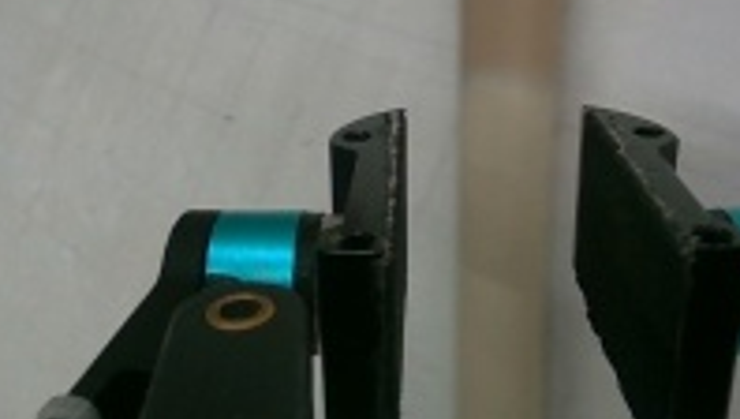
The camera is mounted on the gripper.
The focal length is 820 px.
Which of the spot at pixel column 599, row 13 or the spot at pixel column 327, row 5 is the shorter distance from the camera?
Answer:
Pretty sure it's the spot at pixel column 599, row 13.
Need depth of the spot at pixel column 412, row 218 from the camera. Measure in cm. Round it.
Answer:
Depth: 15 centimetres.
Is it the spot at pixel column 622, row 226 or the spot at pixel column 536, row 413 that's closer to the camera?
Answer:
The spot at pixel column 622, row 226, by the look of it.
